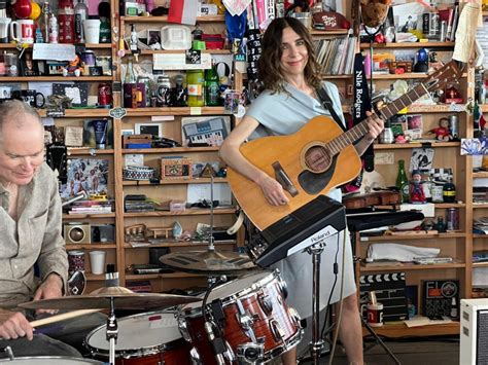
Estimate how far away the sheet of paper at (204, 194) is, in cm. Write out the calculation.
Opposite edges: (186, 191), (231, 194)
True size ≈ 27.7 cm
Size in pixels = √((231 − 186)² + (194 − 191)²) = 45 px
Focal length ≈ 820 px
Depth = focal length × true size / size in pixels = 820 × 27.7 / 45 = 504.8 cm
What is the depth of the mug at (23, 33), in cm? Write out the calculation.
Opposite edges: (22, 19), (22, 43)
True size ≈ 13.9 cm
Size in pixels = 43 − 19 = 24 px
Depth = focal length × true size / size in pixels = 820 × 13.9 / 24 = 474.9 cm
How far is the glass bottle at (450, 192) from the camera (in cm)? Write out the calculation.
Opposite edges: (449, 179), (449, 202)
True size ≈ 14.8 cm
Size in pixels = 202 − 179 = 23 px
Depth = focal length × true size / size in pixels = 820 × 14.8 / 23 = 527.7 cm
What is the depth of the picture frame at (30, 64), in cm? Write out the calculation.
Opposite edges: (29, 50), (29, 76)
True size ≈ 15.4 cm
Size in pixels = 76 − 50 = 26 px
Depth = focal length × true size / size in pixels = 820 × 15.4 / 26 = 485.7 cm
